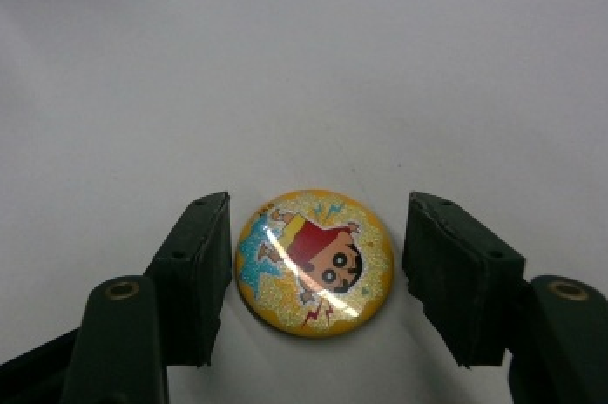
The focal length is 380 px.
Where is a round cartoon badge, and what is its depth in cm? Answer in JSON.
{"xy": [314, 256], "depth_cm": 10.3}
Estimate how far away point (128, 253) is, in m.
0.11
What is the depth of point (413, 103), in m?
0.14
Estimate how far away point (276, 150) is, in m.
0.13
